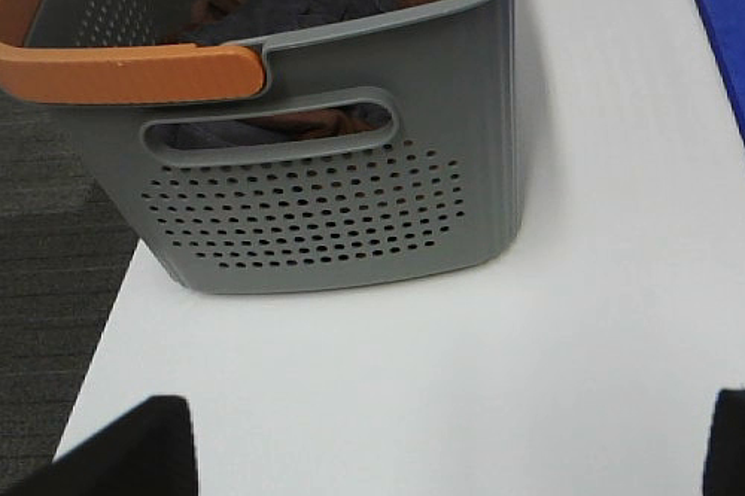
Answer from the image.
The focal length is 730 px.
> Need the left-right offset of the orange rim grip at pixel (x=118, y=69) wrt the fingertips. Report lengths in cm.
13.9 centimetres left to line up with the orange rim grip at pixel (x=118, y=69).
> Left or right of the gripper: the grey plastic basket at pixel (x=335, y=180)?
I'm going with left.
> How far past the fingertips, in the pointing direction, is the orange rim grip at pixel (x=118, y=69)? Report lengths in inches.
About 8.9 inches.
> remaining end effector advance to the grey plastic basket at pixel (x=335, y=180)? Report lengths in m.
Approximately 0.277 metres.
